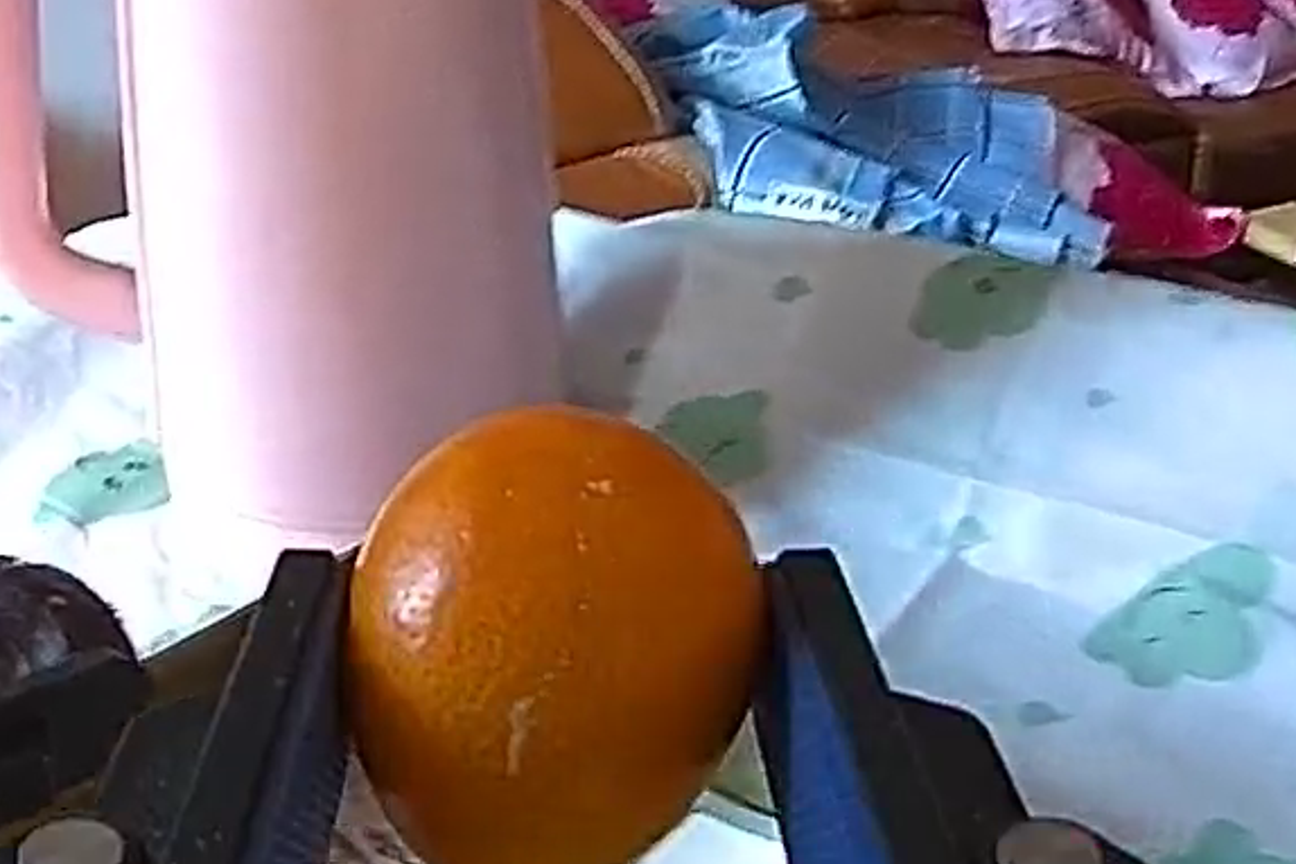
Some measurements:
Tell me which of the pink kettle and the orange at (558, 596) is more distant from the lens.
the pink kettle
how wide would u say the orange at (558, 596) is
roughly 0.033 meters
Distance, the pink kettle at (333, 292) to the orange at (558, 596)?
roughly 0.302 meters
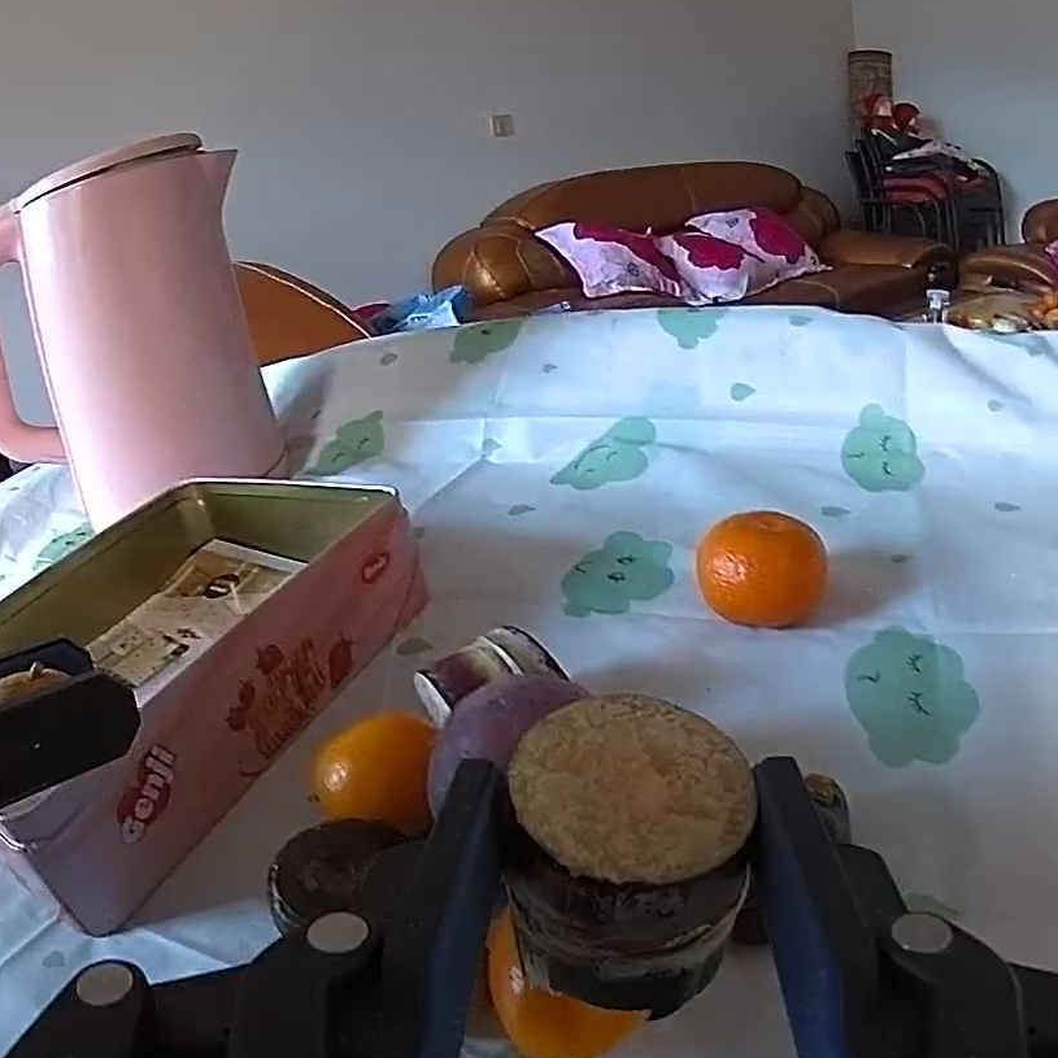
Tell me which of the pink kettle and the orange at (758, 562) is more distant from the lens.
the pink kettle
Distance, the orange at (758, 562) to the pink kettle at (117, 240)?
roughly 0.369 meters
